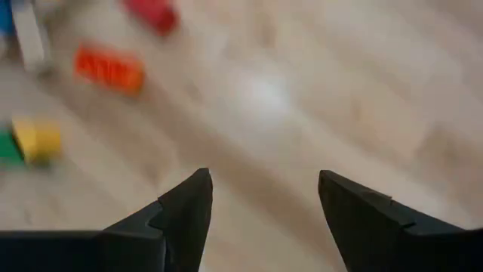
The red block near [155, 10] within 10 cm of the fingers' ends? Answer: no
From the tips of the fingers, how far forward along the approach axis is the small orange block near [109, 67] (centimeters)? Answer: About 16.5 cm, forward only.
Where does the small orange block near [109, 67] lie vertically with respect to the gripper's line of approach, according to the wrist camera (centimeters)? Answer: Shift 3.5 cm up to line up.
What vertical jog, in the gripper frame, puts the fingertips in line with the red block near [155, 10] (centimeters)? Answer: Go 8.8 cm up.
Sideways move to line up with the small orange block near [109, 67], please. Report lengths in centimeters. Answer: Roughly 15.1 cm to the left.
